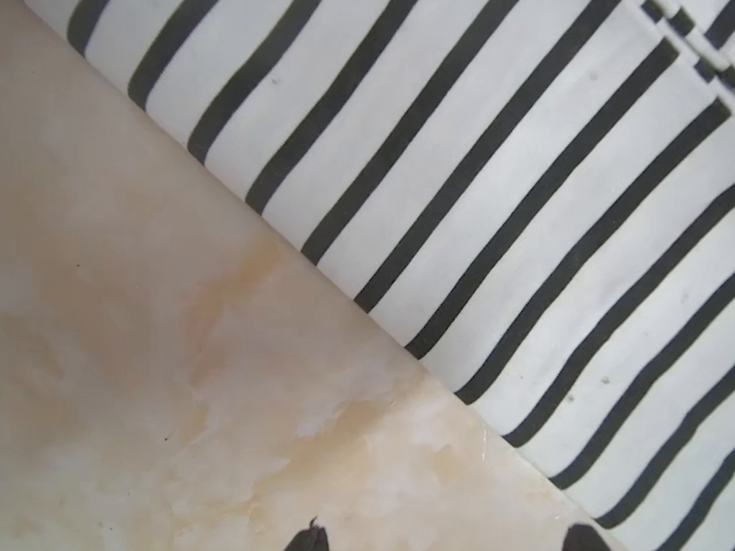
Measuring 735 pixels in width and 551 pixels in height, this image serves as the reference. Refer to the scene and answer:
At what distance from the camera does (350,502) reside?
0.155m

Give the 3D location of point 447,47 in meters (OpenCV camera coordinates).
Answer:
(0.021, -0.054, 0.125)

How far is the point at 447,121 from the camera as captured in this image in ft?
0.421

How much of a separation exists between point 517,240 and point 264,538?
11.8cm

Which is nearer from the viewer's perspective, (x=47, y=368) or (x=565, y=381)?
(x=565, y=381)

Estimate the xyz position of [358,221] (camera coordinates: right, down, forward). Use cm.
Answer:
(-0.1, -1.4, 13.8)

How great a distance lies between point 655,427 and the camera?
0.441 ft

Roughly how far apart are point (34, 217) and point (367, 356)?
10.0 centimetres

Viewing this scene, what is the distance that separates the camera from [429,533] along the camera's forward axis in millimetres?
153

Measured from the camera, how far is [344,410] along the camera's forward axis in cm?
14.9

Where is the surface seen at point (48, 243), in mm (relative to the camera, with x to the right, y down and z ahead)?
(-88, -8, 154)

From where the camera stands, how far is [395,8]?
12.6 cm

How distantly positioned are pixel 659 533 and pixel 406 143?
13.4 cm

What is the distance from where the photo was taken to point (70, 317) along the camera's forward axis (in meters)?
0.158

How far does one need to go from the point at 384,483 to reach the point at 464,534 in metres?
0.030

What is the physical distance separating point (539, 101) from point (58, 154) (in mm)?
130

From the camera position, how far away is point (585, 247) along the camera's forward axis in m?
0.128

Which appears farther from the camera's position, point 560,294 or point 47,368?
point 47,368

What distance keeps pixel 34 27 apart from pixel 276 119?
0.215 ft

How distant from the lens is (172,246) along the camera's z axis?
5.84 inches

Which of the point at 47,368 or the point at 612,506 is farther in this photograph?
the point at 47,368
